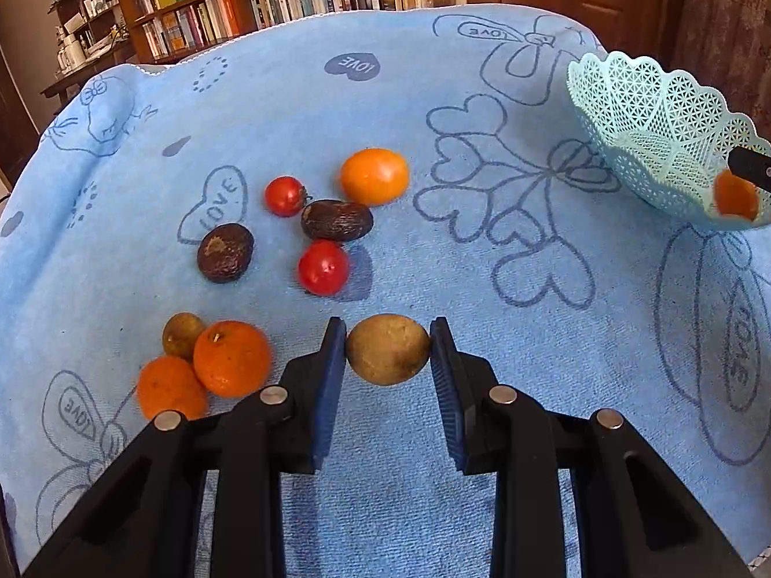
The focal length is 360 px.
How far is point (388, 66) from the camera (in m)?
0.360
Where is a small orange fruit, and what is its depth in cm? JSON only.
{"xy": [232, 357], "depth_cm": 14.3}
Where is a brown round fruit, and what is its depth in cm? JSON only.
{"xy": [387, 347], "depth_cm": 10.8}
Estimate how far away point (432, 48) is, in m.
0.386
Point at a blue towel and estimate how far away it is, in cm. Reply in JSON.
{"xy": [593, 300], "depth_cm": 17.0}
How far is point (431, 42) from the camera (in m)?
0.398
